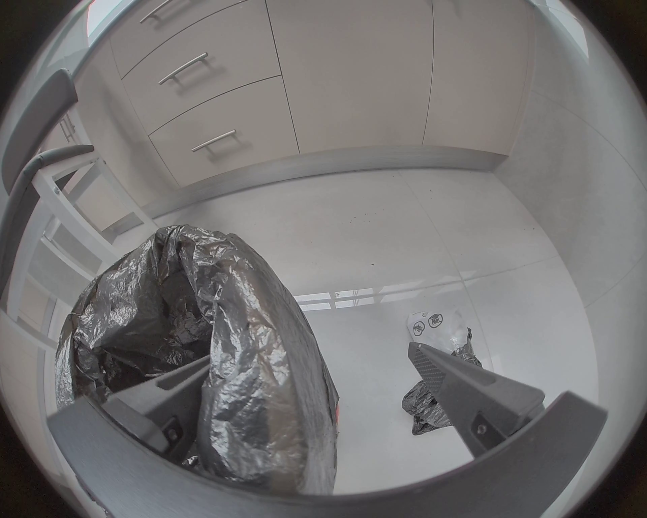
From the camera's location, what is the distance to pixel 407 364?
0.241 m

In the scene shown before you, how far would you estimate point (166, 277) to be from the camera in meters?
0.102

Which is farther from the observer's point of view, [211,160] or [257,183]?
[257,183]

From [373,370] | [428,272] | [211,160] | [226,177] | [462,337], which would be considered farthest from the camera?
[226,177]

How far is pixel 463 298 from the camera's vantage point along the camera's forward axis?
0.933 ft

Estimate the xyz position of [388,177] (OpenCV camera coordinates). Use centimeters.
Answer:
(22.0, -27.1, 53.9)

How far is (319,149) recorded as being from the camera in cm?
46.2

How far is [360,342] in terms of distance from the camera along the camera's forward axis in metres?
0.275

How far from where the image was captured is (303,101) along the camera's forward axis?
13.64 inches

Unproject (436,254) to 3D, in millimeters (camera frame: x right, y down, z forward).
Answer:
(253, -8, 350)

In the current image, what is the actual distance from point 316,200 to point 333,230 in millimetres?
134

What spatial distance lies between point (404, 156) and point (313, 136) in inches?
12.79

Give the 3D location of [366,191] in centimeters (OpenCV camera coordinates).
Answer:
(13.2, -20.0, 50.2)

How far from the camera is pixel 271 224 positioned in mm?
471

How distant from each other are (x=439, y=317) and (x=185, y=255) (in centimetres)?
29.6

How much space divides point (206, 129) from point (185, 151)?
0.363 feet

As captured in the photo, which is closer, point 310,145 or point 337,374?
point 337,374

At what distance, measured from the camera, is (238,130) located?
38.9cm

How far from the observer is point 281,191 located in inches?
22.20

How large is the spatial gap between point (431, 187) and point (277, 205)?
49.6 centimetres

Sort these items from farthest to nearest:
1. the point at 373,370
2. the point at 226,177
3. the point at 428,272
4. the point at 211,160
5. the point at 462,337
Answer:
1. the point at 226,177
2. the point at 211,160
3. the point at 428,272
4. the point at 373,370
5. the point at 462,337

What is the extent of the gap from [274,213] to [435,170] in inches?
23.63

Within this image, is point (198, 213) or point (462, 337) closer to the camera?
point (462, 337)
